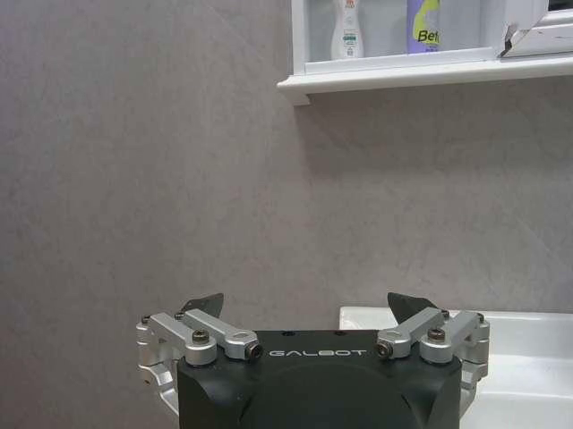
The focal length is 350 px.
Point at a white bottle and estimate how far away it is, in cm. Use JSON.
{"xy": [346, 37], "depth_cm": 51.8}
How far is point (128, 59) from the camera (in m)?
0.66
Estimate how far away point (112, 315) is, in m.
0.74
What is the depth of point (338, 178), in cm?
61.6
